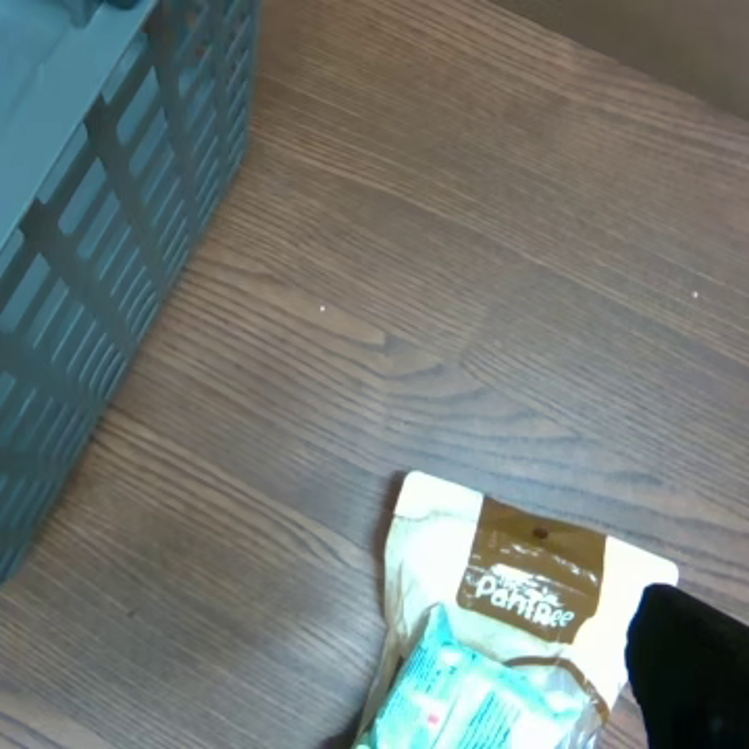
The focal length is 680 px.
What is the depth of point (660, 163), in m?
0.45
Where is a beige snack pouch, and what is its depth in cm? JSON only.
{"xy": [514, 585], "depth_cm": 35.5}
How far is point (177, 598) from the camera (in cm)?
39.0
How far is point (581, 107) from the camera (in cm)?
45.8
